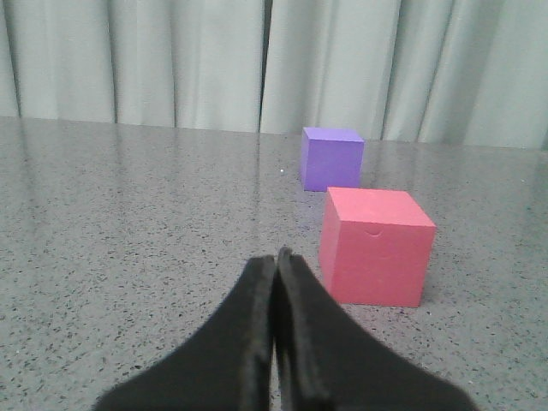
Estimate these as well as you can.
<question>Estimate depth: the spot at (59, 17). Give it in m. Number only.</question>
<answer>0.623</answer>
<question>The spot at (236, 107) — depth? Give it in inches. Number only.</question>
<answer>27.1</answer>
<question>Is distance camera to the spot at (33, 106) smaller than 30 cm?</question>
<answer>no</answer>
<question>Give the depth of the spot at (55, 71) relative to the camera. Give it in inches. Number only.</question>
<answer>25.6</answer>
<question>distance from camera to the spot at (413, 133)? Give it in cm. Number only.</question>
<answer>71.4</answer>
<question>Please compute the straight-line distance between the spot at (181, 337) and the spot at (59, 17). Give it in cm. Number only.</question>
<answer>57.2</answer>
